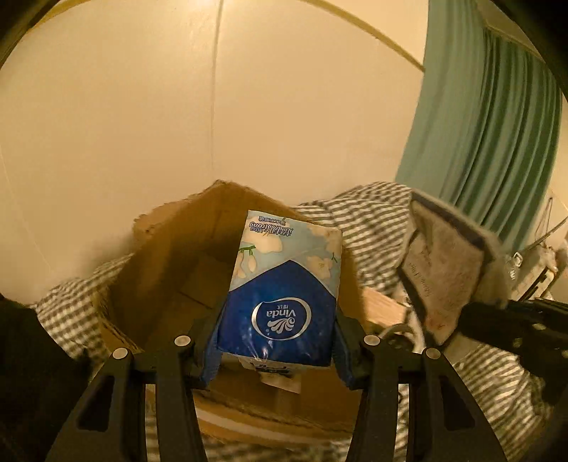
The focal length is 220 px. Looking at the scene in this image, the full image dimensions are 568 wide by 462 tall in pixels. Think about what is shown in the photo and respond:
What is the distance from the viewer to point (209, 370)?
0.068 metres

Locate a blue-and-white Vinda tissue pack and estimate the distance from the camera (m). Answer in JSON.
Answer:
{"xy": [284, 295], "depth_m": 0.094}

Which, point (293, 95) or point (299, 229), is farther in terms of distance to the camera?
point (293, 95)

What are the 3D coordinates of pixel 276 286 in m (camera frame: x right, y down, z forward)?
(0.000, 0.019, 0.096)

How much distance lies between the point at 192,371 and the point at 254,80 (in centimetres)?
37.6

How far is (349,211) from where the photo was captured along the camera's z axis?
0.502 meters

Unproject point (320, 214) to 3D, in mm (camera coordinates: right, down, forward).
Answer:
(104, -63, 493)

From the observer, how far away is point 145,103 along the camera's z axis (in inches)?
8.79

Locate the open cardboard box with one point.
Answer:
[178,270]

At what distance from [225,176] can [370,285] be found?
364 mm

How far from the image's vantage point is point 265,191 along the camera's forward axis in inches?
17.43

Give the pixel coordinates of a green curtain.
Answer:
(497, 142)

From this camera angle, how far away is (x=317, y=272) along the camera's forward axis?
0.100 meters

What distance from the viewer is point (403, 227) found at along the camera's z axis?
0.463 m

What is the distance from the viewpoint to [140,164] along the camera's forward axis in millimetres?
278

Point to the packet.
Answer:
(447,270)

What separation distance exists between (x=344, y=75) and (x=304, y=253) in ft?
1.445

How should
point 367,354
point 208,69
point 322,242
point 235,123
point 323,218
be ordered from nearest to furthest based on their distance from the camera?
point 367,354 → point 322,242 → point 208,69 → point 235,123 → point 323,218

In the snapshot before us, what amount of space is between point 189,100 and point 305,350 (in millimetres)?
337

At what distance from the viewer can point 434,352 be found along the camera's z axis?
5.8 cm

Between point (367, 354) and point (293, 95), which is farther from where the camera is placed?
point (293, 95)
